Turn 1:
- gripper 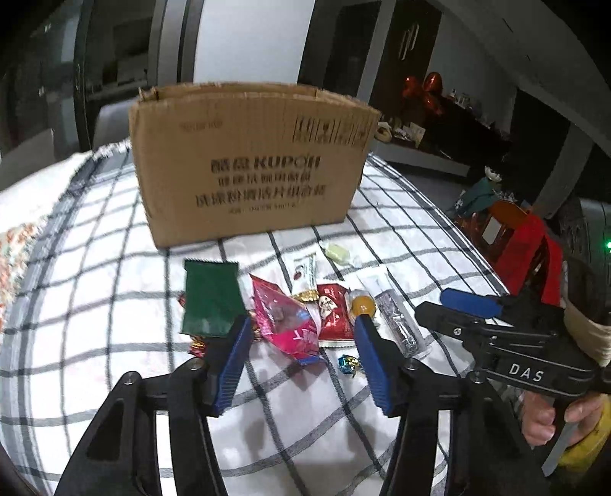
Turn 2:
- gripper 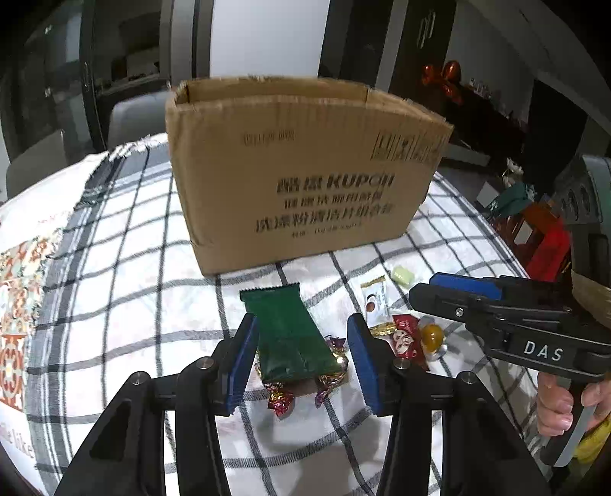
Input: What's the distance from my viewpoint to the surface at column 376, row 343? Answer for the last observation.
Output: It's about 90 mm away.
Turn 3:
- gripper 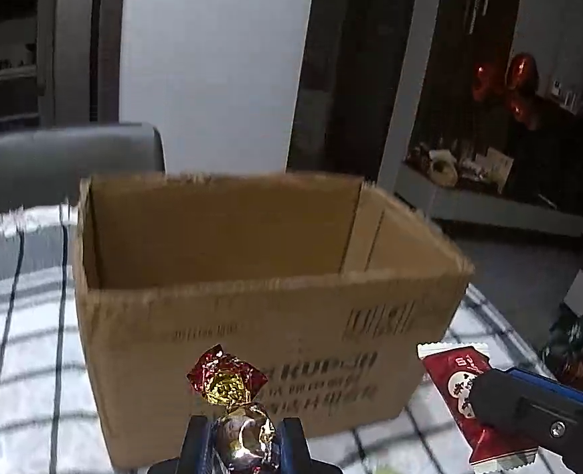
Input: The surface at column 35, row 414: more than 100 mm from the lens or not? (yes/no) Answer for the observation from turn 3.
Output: Yes.
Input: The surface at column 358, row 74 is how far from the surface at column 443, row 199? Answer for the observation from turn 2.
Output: It comes to 2893 mm.
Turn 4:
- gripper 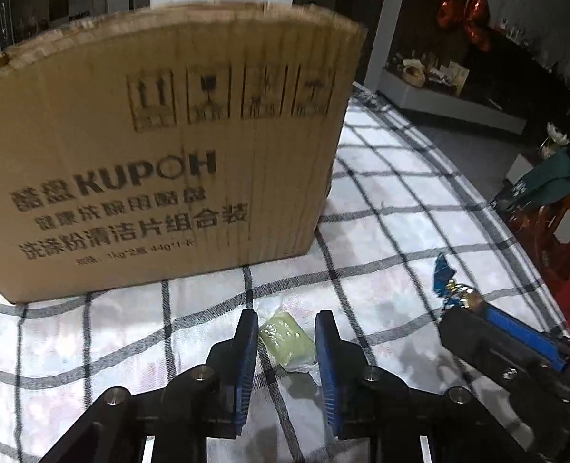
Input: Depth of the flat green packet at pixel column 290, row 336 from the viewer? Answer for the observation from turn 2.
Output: Maybe 155 mm.
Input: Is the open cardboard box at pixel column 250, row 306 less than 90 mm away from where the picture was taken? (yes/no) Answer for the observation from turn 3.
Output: No.
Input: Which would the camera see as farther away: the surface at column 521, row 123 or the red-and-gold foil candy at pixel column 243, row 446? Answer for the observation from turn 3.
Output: I'd go with the surface at column 521, row 123.
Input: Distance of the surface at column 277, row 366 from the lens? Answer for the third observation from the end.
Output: It's 135 mm away.
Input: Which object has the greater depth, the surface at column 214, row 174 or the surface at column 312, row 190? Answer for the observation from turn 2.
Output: the surface at column 312, row 190
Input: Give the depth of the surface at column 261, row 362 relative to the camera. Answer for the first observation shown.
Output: The camera is 164 mm from the surface at column 261, row 362.
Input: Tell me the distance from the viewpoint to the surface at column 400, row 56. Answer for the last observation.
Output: 1907 mm.
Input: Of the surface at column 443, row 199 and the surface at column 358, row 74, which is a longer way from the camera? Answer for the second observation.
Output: Probably the surface at column 358, row 74.
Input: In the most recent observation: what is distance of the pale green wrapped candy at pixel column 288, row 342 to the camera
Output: That's 122 mm.
